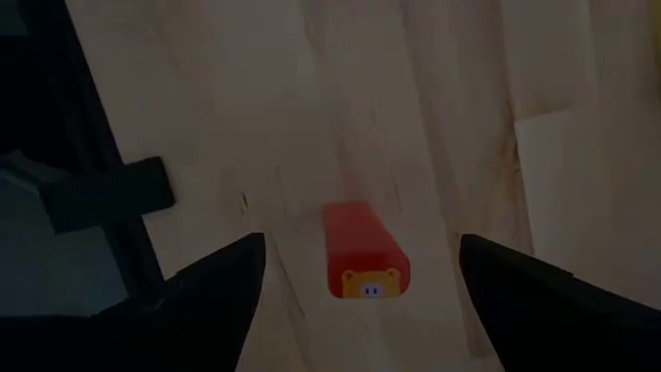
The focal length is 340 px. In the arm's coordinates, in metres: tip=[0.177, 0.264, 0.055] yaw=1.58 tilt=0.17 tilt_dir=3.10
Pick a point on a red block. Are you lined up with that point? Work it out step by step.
Red block: at (360, 251)
Where the gripper would land: (366, 244)
Error right in the picture ~ -0.002 m
Error up in the picture ~ 0.000 m
Picture right, in the arm's axes = (cos(yaw), sin(yaw)) = (cos(1.58), sin(1.58)) = (-0.009, 1.000)
Picture up, in the arm's axes = (-sin(yaw), cos(yaw)) = (-1.000, -0.009)
Move = error right * picture right + error up * picture up = -0.002 * (-0.009, 1.000) + 0.000 * (-1.000, -0.009) = (0.000, -0.002) m
Target = tip + move = (0.177, 0.264) + (0.000, -0.002) = (0.177, 0.262) m
Length of the move = sqrt(0.000**2 + (-0.002)**2) = 0.002 m
Lined up (within 0.02 m)? 0.002 < 0.02, so yes
